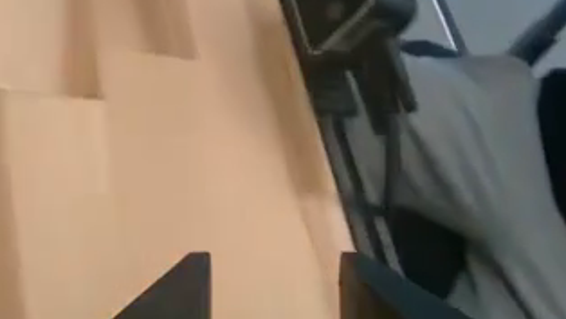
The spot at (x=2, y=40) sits 20.1 centimeters from the camera.
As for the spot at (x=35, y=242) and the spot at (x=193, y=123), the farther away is the spot at (x=193, y=123).
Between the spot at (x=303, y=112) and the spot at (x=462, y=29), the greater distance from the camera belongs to the spot at (x=462, y=29).
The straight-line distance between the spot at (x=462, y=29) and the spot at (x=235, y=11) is 206.0 centimeters.
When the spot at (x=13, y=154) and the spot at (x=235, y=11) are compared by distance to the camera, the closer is the spot at (x=13, y=154).
